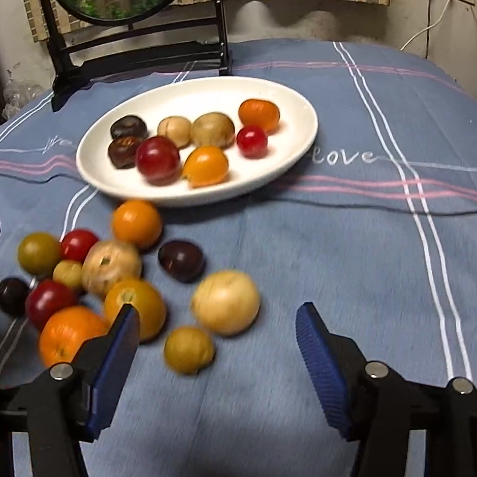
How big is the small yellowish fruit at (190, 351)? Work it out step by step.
Actual size ≈ 2.7 cm
Edge pixels: (166, 339), (211, 362)
Apparent size = √((211 − 166)² + (362 − 339)²) = 51 px
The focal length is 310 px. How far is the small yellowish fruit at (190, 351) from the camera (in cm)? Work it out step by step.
Distance from the camera = focal length × actual size ÷ apparent size = 310 × 2.7 ÷ 51 = 16.4 cm
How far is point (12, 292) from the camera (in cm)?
19.6
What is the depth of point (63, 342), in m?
0.146
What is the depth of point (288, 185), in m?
0.268
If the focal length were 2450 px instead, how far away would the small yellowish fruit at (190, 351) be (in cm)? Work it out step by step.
Distance from the camera = focal length × actual size ÷ apparent size = 2450 × 2.7 ÷ 51 = 129.7 cm
